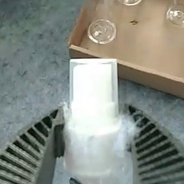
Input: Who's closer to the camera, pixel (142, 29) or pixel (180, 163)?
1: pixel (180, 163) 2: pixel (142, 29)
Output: 1: pixel (180, 163)
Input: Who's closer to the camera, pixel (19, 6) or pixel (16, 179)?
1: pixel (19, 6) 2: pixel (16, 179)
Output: 2: pixel (16, 179)
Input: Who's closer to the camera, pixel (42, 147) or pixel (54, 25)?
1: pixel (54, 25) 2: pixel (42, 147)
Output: 2: pixel (42, 147)
